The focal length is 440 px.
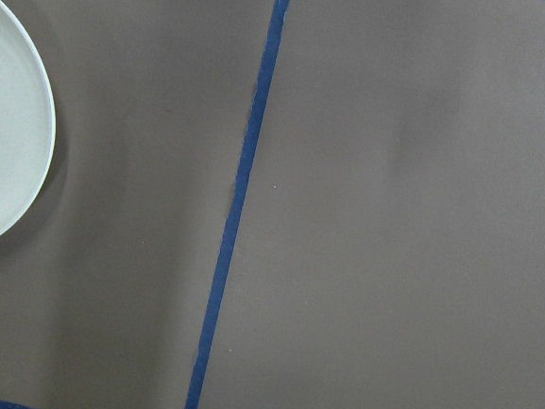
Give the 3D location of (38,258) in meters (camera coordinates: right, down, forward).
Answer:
(-0.180, 0.041, 0.336)

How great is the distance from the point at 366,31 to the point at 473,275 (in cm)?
19.8

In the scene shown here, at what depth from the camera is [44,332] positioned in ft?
1.131

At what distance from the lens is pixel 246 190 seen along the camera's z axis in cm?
32.4

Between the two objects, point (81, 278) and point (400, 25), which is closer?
point (400, 25)

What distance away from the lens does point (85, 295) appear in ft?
1.114

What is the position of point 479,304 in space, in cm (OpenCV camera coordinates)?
(15.9, 7.7, 33.7)

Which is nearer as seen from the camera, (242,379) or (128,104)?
(128,104)

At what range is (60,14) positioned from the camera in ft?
1.002

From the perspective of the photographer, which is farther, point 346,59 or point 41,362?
point 41,362

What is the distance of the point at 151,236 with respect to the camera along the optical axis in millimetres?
331

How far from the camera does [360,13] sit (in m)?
0.302

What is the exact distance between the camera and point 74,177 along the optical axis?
1.067ft

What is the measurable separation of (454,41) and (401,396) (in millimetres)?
273

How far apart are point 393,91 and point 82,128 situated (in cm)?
22.7

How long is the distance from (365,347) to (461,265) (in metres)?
0.097

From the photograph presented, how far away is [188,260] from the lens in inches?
13.14

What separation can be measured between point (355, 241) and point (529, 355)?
6.57 inches

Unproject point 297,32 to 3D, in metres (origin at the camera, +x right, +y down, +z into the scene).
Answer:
(0.017, -0.121, 0.304)

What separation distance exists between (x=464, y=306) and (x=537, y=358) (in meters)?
0.075

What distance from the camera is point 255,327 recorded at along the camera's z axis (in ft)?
1.122
